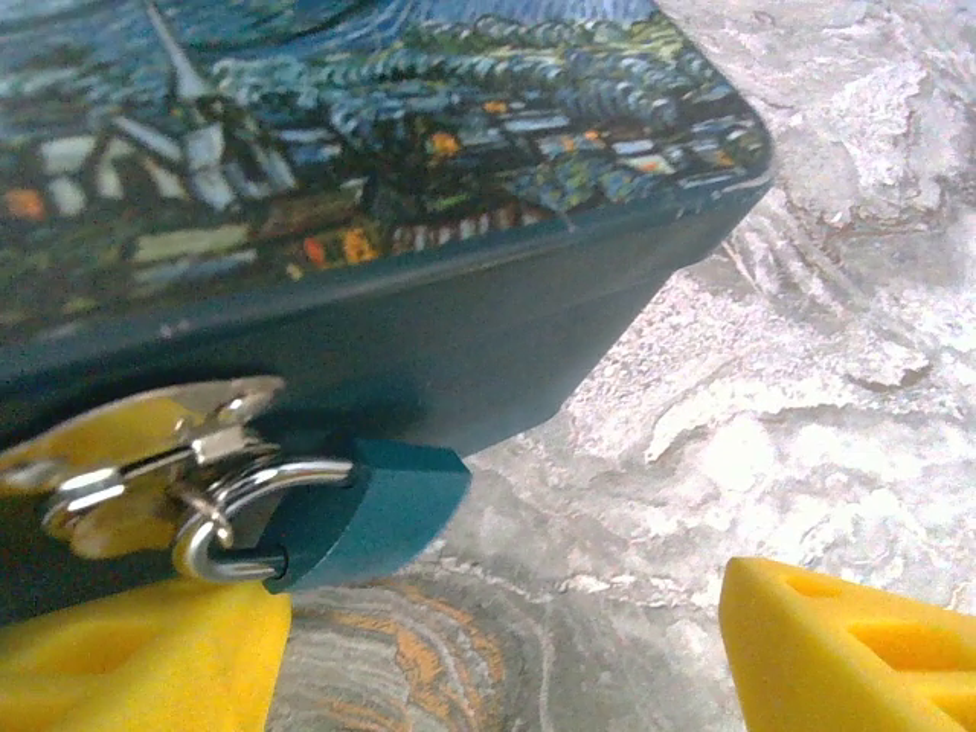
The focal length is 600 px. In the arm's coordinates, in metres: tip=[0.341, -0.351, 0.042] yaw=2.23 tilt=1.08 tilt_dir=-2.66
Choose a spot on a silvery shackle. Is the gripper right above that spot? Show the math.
Silvery shackle: pixel (252, 496)
Spot straight below the gripper: (467, 621)
Offset right in the image ~ -0.038 m
Offset up in the image ~ 0.002 m
Image right, in the arm's axes = (cos(yaw), sin(yaw)) = (cos(2.23), sin(2.23)) = (-0.612, 0.790)
Image up, in the arm's axes = (-sin(yaw), cos(yaw)) = (-0.790, -0.612)
Move = offset right * image right + offset up * image up = -0.038 * (-0.612, 0.790) + 0.002 * (-0.790, -0.612) = (0.022, -0.031) m
Goal = tip + move = (0.341, -0.351) + (0.022, -0.031) = (0.363, -0.382) m
Distance to move = sqrt(0.022**2 + (-0.031)**2) = 0.038 m
Lined up (within 0.02 m)? 0.038 >= 0.02, so no
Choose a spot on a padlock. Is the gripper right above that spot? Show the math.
Padlock: pixel (374, 511)
Spot straight below the gripper: (467, 621)
Offset right in the image ~ -0.024 m
Offset up in the image ~ 0.006 m
Image right, in the arm's axes = (cos(yaw), sin(yaw)) = (cos(2.23), sin(2.23)) = (-0.612, 0.790)
Image up, in the arm's axes = (-sin(yaw), cos(yaw)) = (-0.790, -0.612)
Move = offset right * image right + offset up * image up = -0.024 * (-0.612, 0.790) + 0.006 * (-0.790, -0.612) = (0.010, -0.023) m
Goal = tip + move = (0.341, -0.351) + (0.010, -0.023) = (0.351, -0.374) m
Distance to move = sqrt(0.010**2 + (-0.023)**2) = 0.025 m
Lined up (within 0.02 m)? 0.025 >= 0.02, so no
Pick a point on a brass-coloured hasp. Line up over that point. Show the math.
Brass-coloured hasp: pixel (147, 443)
Spot straight below the gripper: (467, 621)
Offset right in the image ~ -0.046 m
Offset up in the image ~ 0.000 m
Image right, in the arm's axes = (cos(yaw), sin(yaw)) = (cos(2.23), sin(2.23)) = (-0.612, 0.790)
Image up, in the arm's axes = (-sin(yaw), cos(yaw)) = (-0.790, -0.612)
Move = offset right * image right + offset up * image up = -0.046 * (-0.612, 0.790) + 0.000 * (-0.790, -0.612) = (0.028, -0.036) m
Goal = tip + move = (0.341, -0.351) + (0.028, -0.036) = (0.369, -0.387) m
Distance to move = sqrt(0.028**2 + (-0.036)**2) = 0.046 m
Lined up to begin with (within 0.02 m)? 0.046 >= 0.02, so no
